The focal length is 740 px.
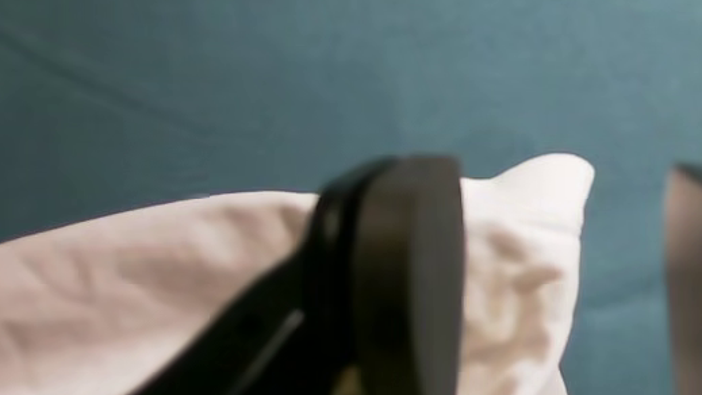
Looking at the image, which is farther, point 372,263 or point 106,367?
point 106,367

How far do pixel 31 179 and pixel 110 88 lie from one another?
3.8 cm

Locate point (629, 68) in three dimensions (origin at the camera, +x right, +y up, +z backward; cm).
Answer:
(11.2, 5.4, -28.9)

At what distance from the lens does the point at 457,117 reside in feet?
0.913

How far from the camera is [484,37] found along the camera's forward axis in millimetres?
293

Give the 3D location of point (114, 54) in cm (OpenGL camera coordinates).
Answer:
(-7.5, 4.7, -28.4)

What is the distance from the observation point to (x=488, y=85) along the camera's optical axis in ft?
0.932

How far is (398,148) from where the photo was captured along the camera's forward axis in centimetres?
27.2

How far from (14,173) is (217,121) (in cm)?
6.1

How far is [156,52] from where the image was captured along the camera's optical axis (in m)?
0.285

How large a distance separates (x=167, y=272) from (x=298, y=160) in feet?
0.182

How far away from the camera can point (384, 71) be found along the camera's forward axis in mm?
285

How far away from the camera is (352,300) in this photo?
0.089 meters

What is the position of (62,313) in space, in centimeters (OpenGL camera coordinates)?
(-8.1, -3.5, -24.6)

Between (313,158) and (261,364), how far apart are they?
192 mm

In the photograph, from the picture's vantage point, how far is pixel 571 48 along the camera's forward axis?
29.2cm

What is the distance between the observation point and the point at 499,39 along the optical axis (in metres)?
0.293

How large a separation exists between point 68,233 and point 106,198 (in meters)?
0.016
